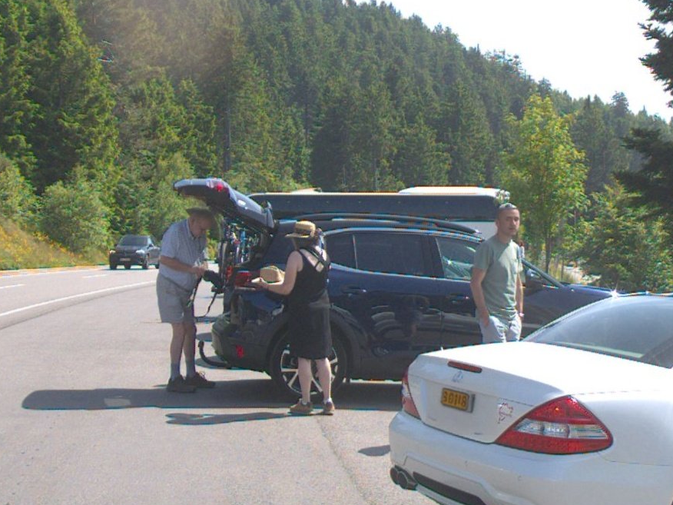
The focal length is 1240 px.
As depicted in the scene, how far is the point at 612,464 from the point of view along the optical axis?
17.6 ft

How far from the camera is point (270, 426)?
32.1 feet

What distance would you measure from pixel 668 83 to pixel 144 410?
14567mm

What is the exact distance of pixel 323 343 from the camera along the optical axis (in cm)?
1057

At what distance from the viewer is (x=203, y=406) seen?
10892 mm

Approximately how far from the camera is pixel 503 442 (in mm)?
5689

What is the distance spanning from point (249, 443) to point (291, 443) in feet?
1.05

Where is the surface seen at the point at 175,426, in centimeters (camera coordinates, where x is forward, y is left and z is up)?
(981, 126, -131)

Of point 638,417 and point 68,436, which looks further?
point 68,436

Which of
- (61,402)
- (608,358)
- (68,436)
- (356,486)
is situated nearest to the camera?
(608,358)

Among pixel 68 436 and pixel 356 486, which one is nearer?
pixel 356 486

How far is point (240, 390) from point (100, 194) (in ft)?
211

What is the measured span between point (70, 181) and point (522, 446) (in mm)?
73954

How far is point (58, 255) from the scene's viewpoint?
67.3 meters

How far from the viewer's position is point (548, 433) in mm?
5491

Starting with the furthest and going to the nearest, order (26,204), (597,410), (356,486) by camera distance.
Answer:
(26,204), (356,486), (597,410)

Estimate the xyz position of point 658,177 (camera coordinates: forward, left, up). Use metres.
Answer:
(22.95, -6.00, 1.33)

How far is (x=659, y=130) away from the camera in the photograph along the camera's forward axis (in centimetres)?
2220

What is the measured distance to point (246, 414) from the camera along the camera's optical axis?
10524 mm

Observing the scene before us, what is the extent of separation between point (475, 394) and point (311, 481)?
217 cm

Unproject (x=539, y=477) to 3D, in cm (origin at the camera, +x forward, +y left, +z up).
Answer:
(535, -88, -93)

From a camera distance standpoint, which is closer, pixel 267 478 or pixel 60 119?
pixel 267 478

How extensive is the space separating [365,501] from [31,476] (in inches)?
86.0
